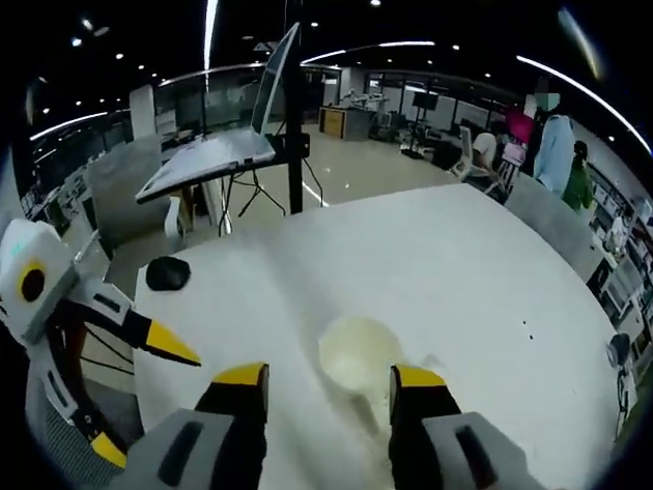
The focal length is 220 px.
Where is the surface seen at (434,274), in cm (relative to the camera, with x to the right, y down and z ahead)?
(20.0, 5.1, 36.5)

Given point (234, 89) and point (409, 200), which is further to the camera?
point (234, 89)

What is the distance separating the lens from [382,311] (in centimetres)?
29.8

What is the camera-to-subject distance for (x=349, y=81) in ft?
15.28

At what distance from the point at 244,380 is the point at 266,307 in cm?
22.0

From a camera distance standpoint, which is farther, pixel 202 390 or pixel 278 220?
pixel 278 220

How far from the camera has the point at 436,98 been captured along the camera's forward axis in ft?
9.00

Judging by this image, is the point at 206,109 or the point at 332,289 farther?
the point at 206,109

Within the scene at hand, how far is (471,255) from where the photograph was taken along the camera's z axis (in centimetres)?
41.9

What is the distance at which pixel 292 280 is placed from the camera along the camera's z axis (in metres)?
0.34

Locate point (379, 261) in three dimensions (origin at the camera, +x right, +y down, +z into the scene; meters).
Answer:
(0.096, 0.029, 0.382)

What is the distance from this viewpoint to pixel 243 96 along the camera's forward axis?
13.690ft

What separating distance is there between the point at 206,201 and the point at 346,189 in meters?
1.42

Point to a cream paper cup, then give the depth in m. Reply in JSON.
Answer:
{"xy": [360, 352], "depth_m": 0.170}

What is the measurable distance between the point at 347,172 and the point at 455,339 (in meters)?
2.69

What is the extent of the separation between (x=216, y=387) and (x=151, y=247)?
3.467 feet

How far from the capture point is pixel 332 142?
4142mm

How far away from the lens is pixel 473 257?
41.3 cm
